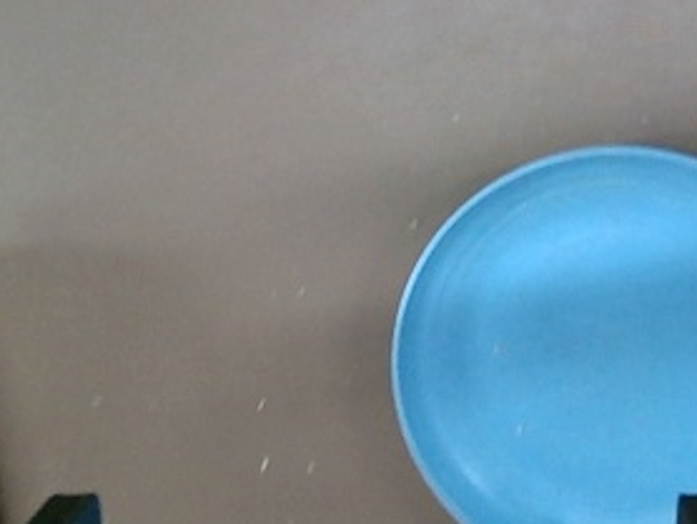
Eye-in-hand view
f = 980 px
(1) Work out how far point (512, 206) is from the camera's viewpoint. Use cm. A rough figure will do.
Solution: Looks like 42 centimetres.
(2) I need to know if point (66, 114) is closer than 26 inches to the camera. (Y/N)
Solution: Y
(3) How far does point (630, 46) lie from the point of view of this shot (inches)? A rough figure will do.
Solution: 16 inches from the camera.
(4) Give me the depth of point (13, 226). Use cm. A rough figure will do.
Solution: The depth is 50 centimetres.
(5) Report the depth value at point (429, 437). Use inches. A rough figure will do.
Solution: Its depth is about 18 inches.
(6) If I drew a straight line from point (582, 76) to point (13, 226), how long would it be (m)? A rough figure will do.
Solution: It comes to 0.29 metres.
